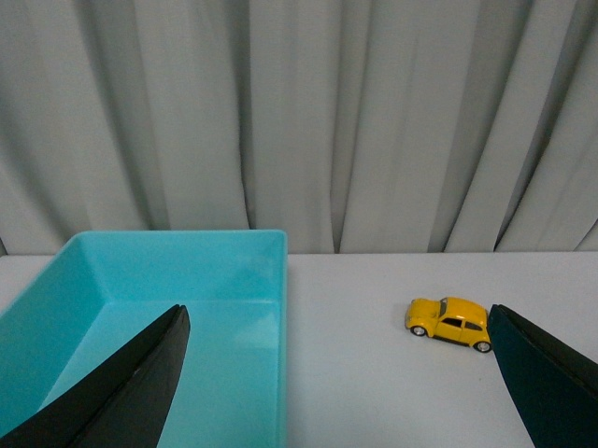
- Distance of the toy at 449,323 relative to point 377,337 (cm)? Tell me briefly.
- roughly 8.1cm
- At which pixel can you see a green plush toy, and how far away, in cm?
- I can't answer that: there isn't a green plush toy in the photo.
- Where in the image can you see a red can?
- No red can in view, so I can't say.
